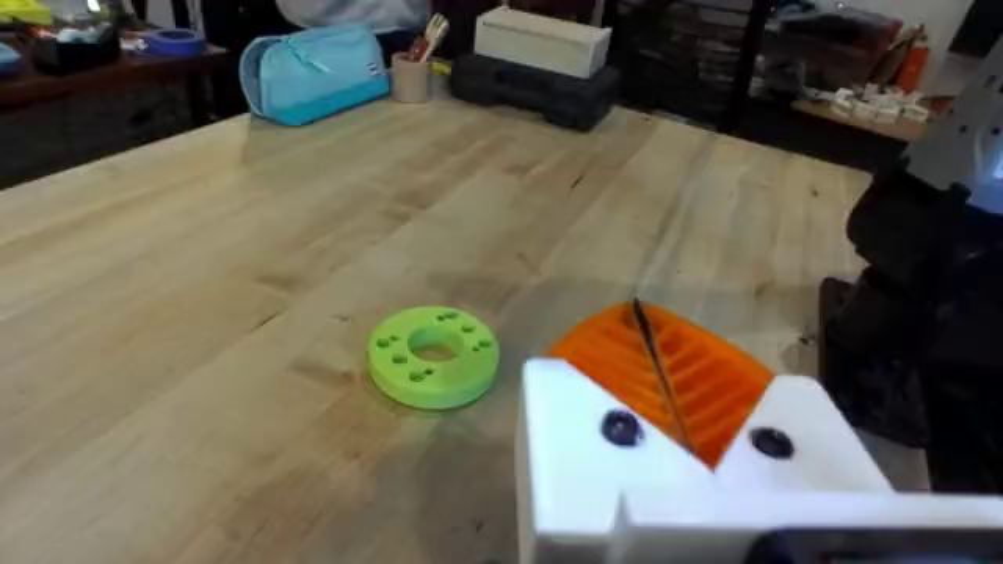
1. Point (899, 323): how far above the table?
6.5cm.
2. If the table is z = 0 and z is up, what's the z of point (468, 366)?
2.0cm.
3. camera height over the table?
29.0cm.
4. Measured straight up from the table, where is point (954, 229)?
15.0cm.
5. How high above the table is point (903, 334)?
5.8cm.
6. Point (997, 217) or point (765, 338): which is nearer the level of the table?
Point (765, 338).
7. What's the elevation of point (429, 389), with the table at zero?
1.9cm.
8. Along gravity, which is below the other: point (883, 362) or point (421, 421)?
Point (421, 421).
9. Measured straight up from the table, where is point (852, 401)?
1.6cm.
